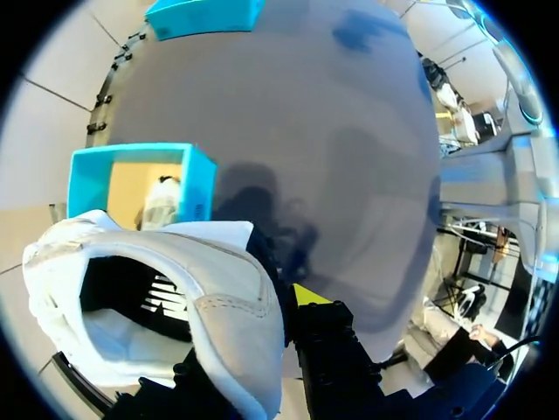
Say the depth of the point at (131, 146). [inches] approximately 7.6 inches
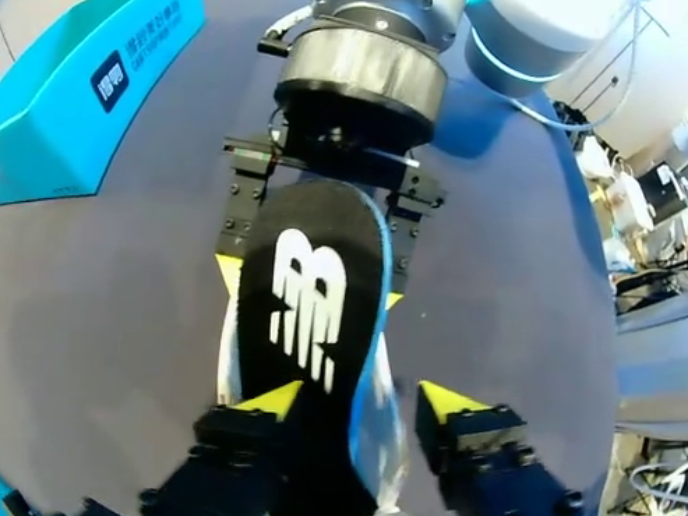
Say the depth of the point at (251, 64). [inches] approximately 12.3 inches
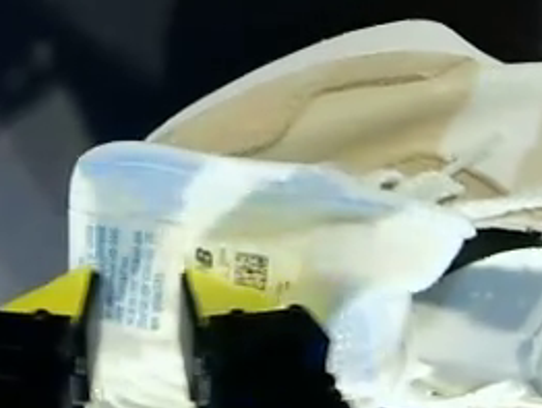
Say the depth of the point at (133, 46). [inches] approximately 5.9 inches
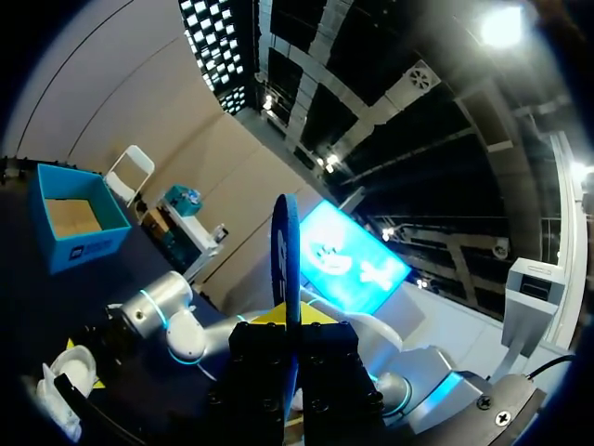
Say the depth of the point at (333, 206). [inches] approximately 70.4 inches
